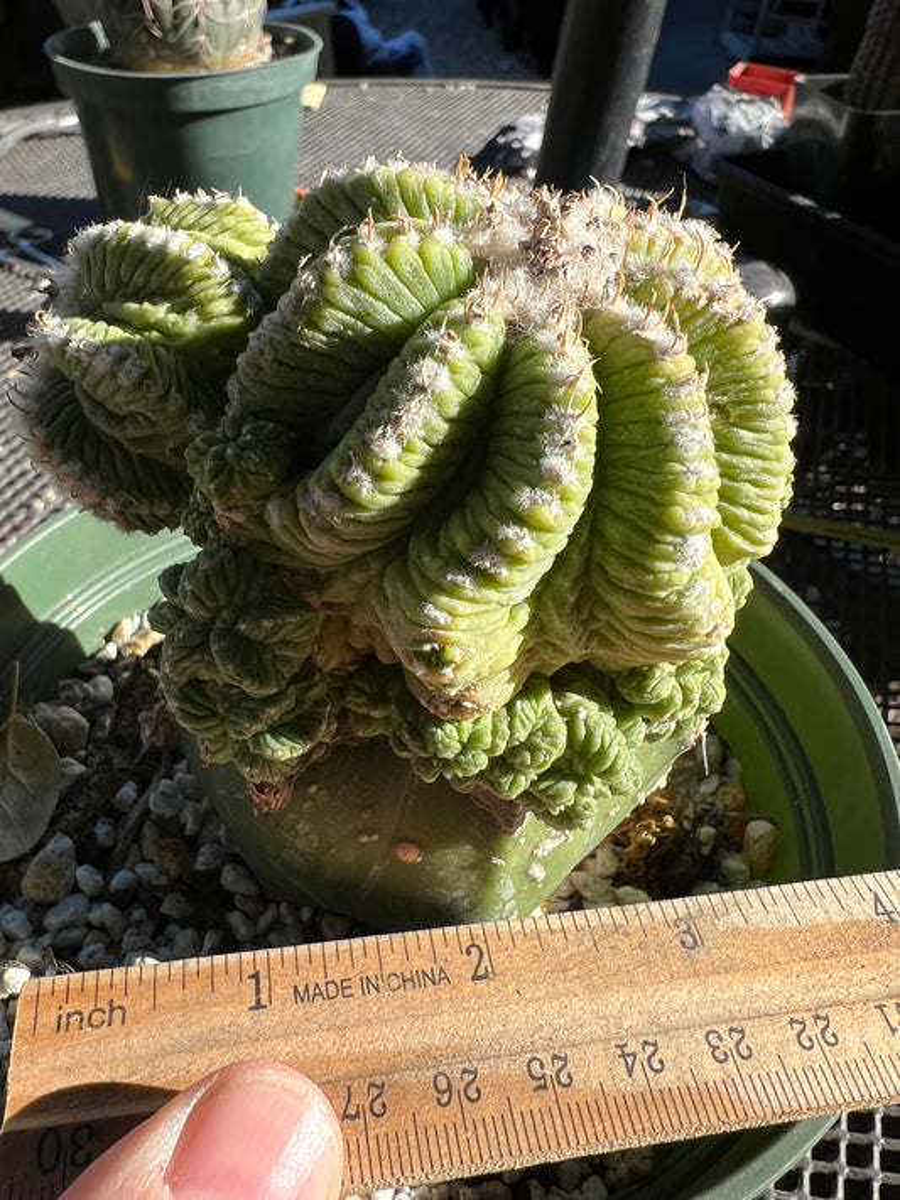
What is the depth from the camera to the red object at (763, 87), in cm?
41.2
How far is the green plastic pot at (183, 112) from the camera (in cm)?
26.6
